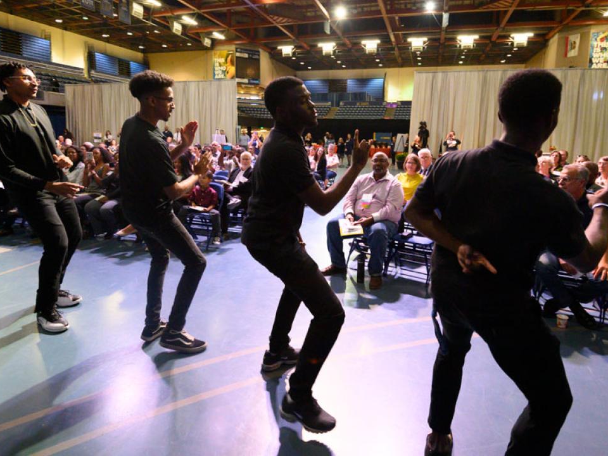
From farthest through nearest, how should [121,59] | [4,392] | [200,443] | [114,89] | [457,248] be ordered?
[121,59] > [114,89] > [4,392] > [200,443] > [457,248]

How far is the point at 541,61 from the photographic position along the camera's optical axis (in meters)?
18.9

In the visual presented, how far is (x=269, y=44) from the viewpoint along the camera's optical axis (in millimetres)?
20335

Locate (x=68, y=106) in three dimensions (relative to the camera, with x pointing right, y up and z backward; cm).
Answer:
(-1062, 548, -1834)

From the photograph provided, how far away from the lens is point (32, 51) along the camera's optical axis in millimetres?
18447

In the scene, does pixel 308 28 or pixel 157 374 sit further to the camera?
pixel 308 28

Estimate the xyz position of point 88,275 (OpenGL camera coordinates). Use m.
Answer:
(-2.35, -0.52, -4.43)

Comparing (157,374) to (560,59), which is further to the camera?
(560,59)

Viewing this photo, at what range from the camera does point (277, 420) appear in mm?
2107

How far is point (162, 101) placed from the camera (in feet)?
8.26

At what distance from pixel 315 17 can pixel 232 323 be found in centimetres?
1540

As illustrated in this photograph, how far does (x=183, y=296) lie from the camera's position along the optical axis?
107 inches

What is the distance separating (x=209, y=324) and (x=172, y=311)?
0.53 metres

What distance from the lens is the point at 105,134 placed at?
17257 mm

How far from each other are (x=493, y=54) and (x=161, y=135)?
73.3ft

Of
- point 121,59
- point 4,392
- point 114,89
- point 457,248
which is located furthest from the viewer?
point 121,59

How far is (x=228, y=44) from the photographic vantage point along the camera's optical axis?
21.0m

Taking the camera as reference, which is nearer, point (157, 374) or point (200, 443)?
point (200, 443)

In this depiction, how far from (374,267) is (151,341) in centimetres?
228

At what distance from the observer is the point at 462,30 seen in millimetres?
15745

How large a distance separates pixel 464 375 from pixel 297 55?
73.6ft

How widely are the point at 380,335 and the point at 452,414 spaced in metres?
1.38

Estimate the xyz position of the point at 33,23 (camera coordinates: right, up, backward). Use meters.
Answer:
(-12.19, 9.21, -18.35)
